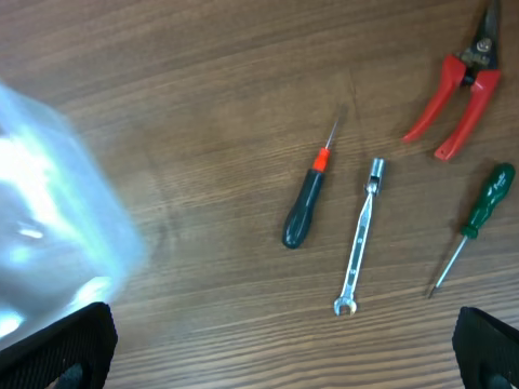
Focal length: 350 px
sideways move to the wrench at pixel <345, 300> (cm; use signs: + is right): +5.6
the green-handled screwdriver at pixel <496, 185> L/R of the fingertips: right
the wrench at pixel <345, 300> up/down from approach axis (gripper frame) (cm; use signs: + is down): +15.2
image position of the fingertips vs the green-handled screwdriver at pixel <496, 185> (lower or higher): lower
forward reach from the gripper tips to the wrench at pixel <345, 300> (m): 0.180
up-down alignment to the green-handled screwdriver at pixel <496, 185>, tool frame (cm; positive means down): +4.8
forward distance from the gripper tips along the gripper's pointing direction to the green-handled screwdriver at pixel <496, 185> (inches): 8.2
